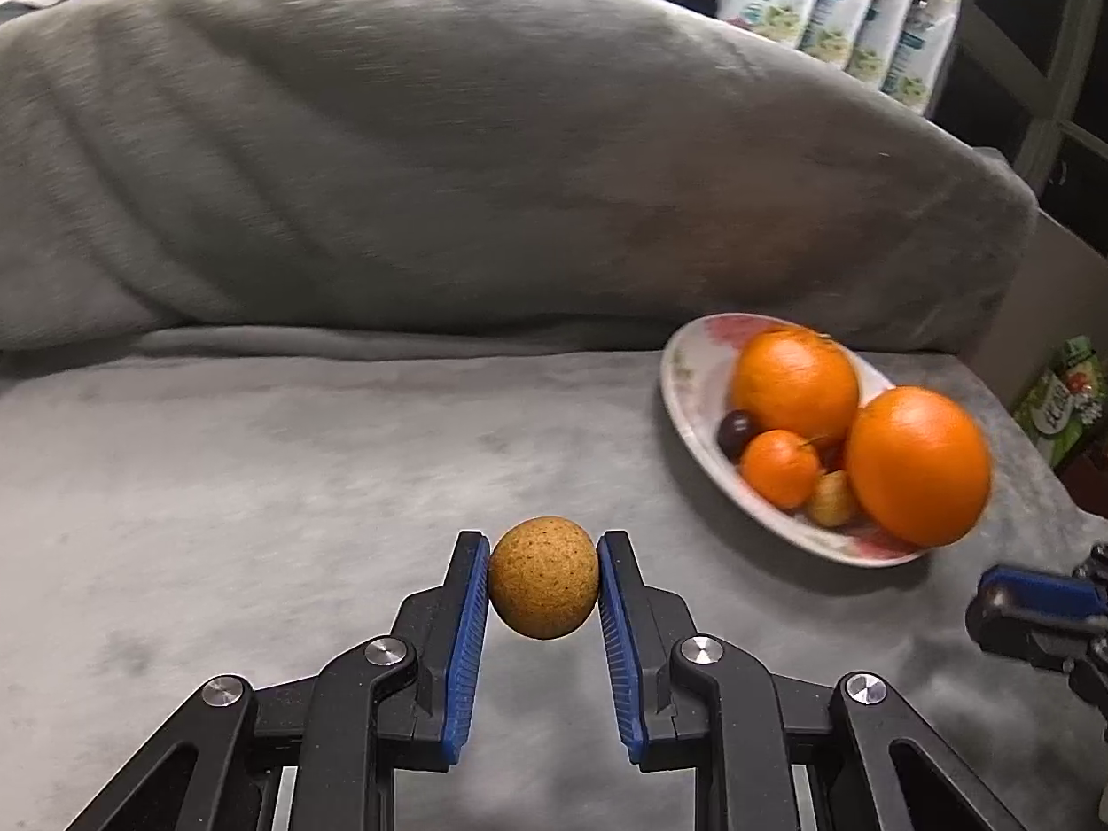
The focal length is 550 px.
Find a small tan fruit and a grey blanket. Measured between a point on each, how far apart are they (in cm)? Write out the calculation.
Small tan fruit: pixel (542, 563), depth ≈ 10.7 cm
Grey blanket: pixel (467, 143), depth ≈ 20.9 cm
Offset across the image ≈ 14.6 cm
Depth offset = 20.9 − 10.7 = 10.2 cm
Distance = √(offset across the image² + depth offset²) = √(14.6² + 10.2²) = 17.8 cm
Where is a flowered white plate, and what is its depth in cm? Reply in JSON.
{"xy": [698, 356], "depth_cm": 28.8}
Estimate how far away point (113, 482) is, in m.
0.180
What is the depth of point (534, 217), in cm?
24.1
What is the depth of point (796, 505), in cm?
22.9
